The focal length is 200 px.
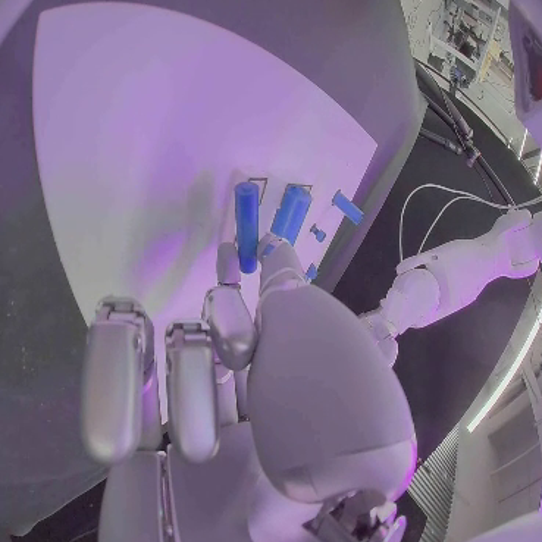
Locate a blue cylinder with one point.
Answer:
(247, 226)

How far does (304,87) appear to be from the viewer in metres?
0.128

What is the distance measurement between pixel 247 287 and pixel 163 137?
16.1 cm

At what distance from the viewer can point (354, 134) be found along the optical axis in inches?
8.58

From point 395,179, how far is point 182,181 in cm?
76.4

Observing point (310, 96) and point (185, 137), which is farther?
point (310, 96)

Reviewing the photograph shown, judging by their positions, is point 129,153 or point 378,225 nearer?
point 129,153

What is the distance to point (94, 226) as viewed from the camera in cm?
7.6

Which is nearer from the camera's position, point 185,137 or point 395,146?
point 185,137

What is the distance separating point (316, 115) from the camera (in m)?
0.154

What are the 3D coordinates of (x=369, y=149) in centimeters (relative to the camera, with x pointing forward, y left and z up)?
(27.4, -15.4, 15.8)

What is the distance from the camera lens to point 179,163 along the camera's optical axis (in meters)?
0.098

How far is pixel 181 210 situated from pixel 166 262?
32 mm

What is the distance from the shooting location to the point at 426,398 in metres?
0.761

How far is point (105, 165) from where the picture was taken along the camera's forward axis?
0.068 metres

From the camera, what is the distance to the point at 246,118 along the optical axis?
11.2cm

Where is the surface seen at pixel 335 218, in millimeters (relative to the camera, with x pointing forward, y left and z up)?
(322, -108, 73)

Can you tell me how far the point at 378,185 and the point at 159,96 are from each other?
1.654 feet
